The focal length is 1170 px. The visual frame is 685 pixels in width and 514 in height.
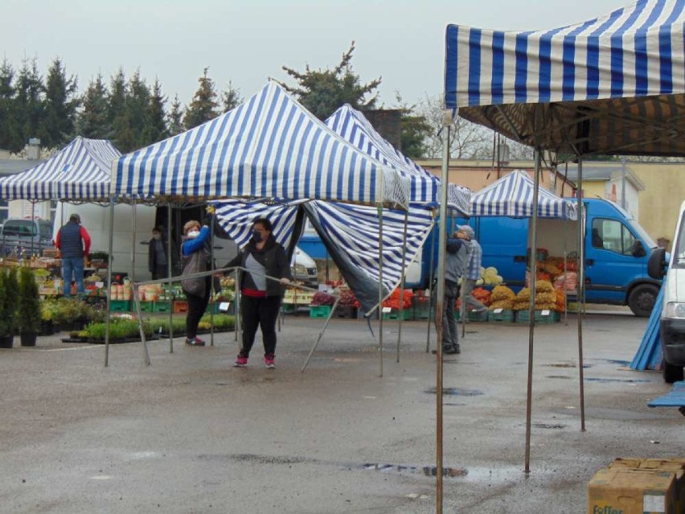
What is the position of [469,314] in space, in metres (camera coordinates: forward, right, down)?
(26.80, 2.89, 1.32)

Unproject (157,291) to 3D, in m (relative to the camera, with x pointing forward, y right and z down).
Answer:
(26.83, -4.24, 0.79)

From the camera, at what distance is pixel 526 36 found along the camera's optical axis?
6750 mm

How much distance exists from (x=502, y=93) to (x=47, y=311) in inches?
562

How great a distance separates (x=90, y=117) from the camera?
6681 cm

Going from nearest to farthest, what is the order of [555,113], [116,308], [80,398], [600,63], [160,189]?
[600,63], [555,113], [80,398], [160,189], [116,308]

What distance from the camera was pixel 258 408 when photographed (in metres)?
11.7

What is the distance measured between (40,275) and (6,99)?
170ft

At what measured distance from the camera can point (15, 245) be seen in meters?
39.9

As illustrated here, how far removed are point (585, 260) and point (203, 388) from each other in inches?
727

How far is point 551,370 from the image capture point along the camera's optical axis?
16.0m

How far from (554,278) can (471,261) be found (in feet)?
17.3

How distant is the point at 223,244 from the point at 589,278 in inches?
396

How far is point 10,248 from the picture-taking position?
130 ft

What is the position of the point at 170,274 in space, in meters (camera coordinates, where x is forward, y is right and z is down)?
(18.52, -2.72, 0.28)

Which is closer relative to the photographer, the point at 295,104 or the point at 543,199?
the point at 295,104

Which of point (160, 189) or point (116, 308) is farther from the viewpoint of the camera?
point (116, 308)

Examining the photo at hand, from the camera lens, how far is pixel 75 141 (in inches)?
1209

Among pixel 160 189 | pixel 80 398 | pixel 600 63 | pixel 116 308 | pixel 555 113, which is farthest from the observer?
pixel 116 308

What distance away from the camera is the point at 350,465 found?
8805 millimetres

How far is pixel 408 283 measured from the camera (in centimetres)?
2930

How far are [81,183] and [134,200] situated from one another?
34.3 ft

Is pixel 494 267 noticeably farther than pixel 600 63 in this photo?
Yes
